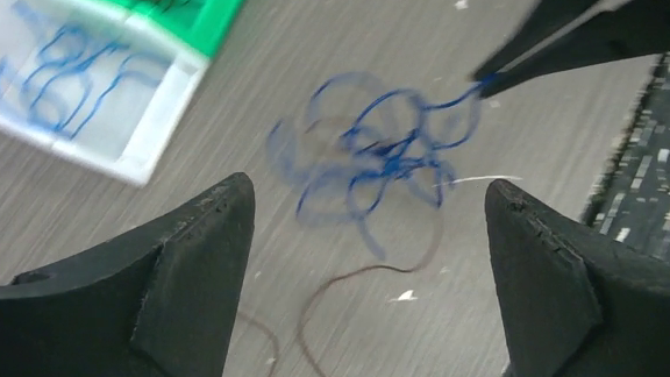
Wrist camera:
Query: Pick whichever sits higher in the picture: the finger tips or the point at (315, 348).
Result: The finger tips
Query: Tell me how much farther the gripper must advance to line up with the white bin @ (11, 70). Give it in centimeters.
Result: Approximately 24.4 cm
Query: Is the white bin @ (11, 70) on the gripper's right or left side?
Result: Left
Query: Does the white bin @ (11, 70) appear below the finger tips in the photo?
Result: No
